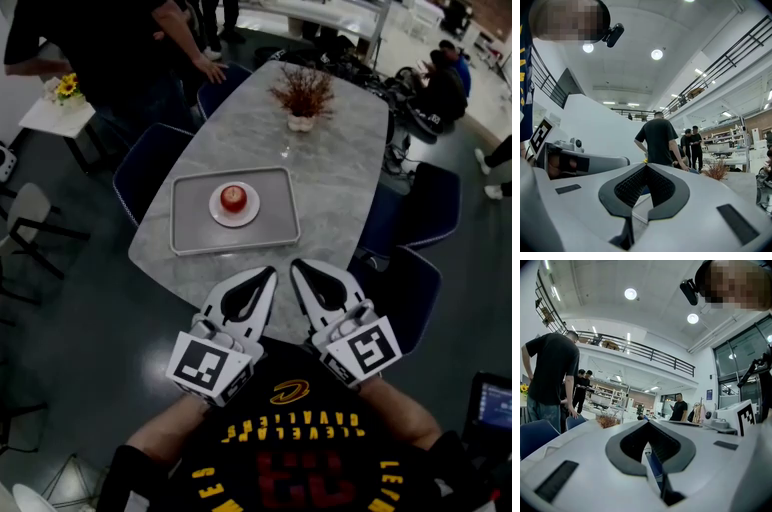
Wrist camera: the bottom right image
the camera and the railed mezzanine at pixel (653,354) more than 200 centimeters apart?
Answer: Yes.
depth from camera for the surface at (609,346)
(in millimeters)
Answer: Maybe 3108 millimeters.
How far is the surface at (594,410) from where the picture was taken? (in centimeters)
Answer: Estimated at 235.7 centimeters.
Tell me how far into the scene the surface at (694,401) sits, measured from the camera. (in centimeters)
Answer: Somewhere near 331.0 centimeters.
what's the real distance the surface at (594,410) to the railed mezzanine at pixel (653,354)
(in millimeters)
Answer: Close to 3393 millimeters.
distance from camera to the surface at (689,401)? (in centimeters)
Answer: The surface at (689,401) sits about 362.6 centimeters away.
